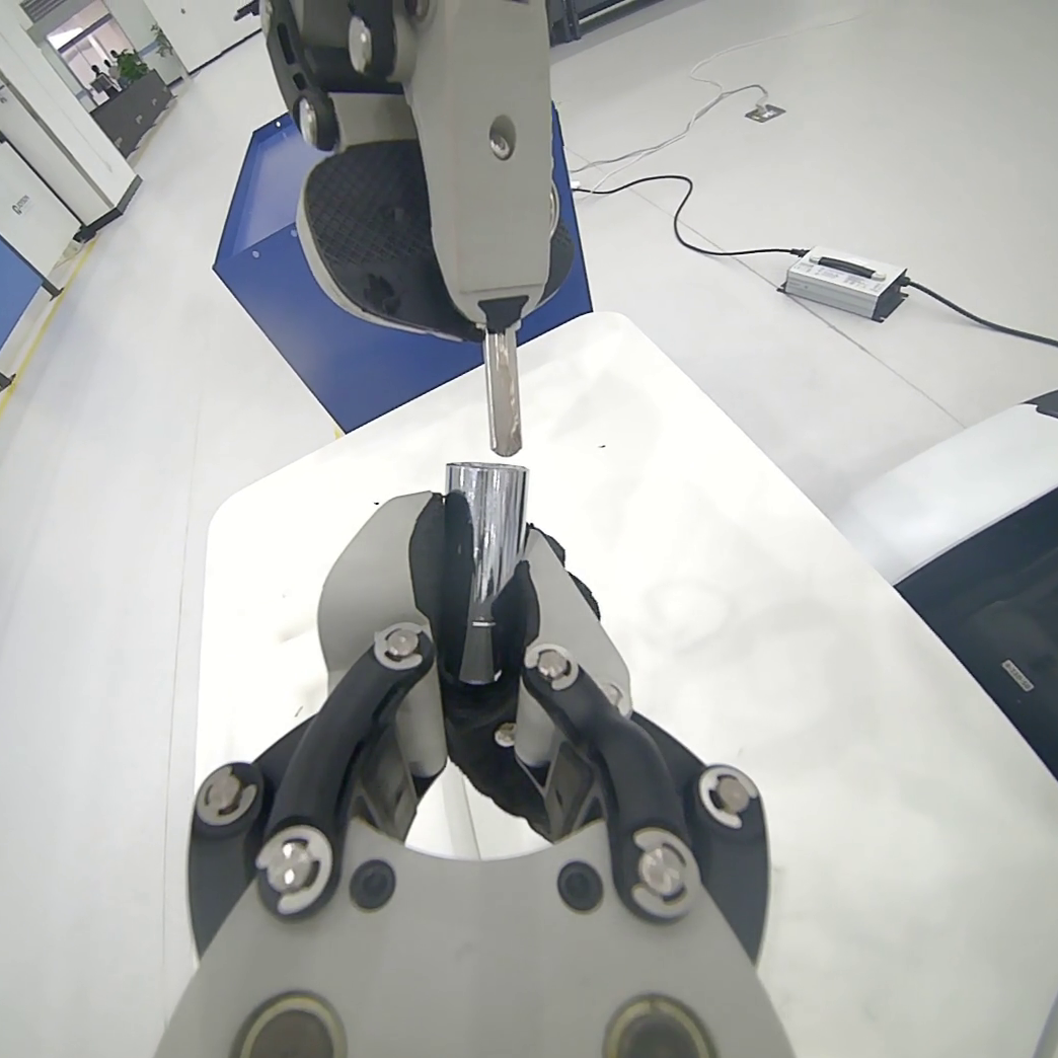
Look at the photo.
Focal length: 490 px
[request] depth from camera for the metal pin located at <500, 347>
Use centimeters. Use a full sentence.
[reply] The range from the camera to the metal pin located at <500, 347> is 10.5 centimeters.
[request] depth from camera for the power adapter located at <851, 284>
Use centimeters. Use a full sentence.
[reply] The range from the camera to the power adapter located at <851, 284> is 119.6 centimeters.
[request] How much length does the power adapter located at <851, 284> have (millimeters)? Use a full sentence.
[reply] A ruler laid along the power adapter located at <851, 284> would read about 289 millimeters.
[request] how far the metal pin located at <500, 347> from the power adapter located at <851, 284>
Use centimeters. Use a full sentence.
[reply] The Euclidean distance from the metal pin located at <500, 347> to the power adapter located at <851, 284> measures 157.5 centimeters.
